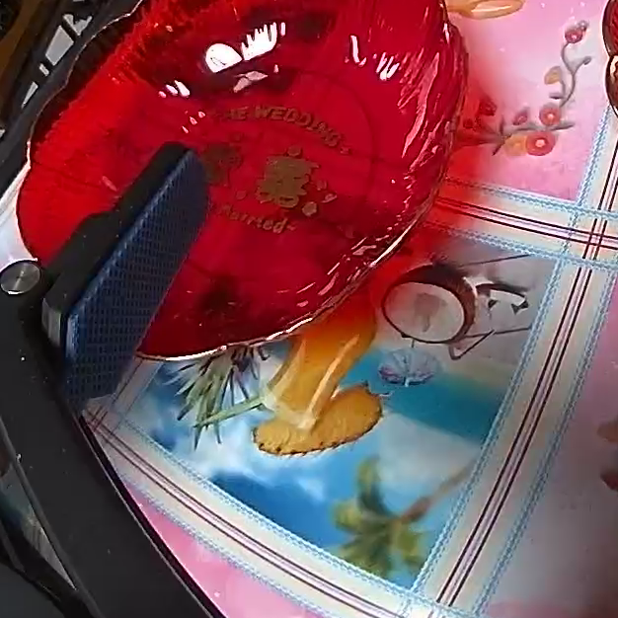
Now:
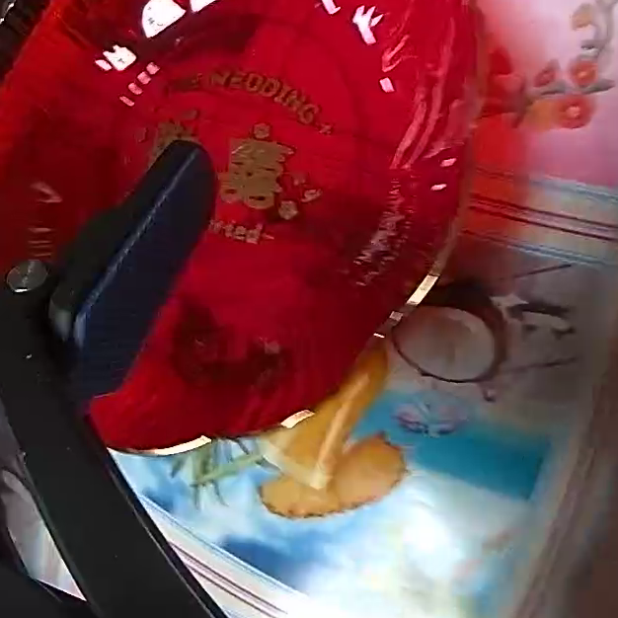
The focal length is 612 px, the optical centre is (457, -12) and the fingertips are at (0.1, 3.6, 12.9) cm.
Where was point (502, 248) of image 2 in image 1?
[475, 241]
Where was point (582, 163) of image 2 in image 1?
[544, 180]
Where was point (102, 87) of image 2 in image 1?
[161, 115]
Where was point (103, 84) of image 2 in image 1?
[162, 113]
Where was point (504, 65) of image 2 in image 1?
[489, 109]
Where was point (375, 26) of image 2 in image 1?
[392, 75]
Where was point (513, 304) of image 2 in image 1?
[481, 283]
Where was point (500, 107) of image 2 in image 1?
[483, 139]
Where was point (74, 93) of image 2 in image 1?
[135, 118]
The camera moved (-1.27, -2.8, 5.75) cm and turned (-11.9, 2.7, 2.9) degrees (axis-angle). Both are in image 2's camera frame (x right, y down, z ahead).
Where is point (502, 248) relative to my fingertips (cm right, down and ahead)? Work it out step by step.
Match in image 1: (475, 241)
Lens distortion: noticeable, but triangulation still works here
Without the rotation = (475, 241) rotated by (11.9, -2.7, -2.9) degrees = (455, 102)
Shift in y = 102 - 248 = -146 px
Pixels from centre = 102 - (-12) = 114 px
Depth = (focal length * move down - pixels from centre * move ahead) / shift = (612 * (-2.8) - 114 * 5.75) / (-146) = (-1713.6 - 655.5) / (-146) = -2369.1 / (-146) = 16.2 cm
Right of the camera ~ 1.3 cm
Down from the camera ~ 7.4 cm
Offset = (right, down, depth) - fingertips = (1.3, 7.4, 16.2) - (0.1, 3.6, 12.9) = (1.2, 3.8, 3.3) cm
Between the fingers? no
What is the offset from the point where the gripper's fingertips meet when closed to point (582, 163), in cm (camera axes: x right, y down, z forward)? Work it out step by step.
Match in image 1: (544, 180)
Lens distortion: small
Without the rotation = (544, 180) rotated by (11.9, -2.7, -2.9) degrees = (518, 43)
Shift in y = 43 - 163 = -120 px
Pixels from centre = 43 - (-12) = 55 px
Depth = (focal length * move down - pixels from centre * move ahead) / shift = (612 * (-2.8) - 55 * 5.75) / (-120) = (-1713.6 - 316.25) / (-120) = -2029.85 / (-120) = 16.9 cm
Right of the camera ~ 3.6 cm
Down from the camera ~ 5.1 cm
Offset = (right, down, depth) - fingertips = (3.6, 5.1, 16.9) - (0.1, 3.6, 12.9) = (3.5, 1.5, 4.0) cm
Between the fingers? no
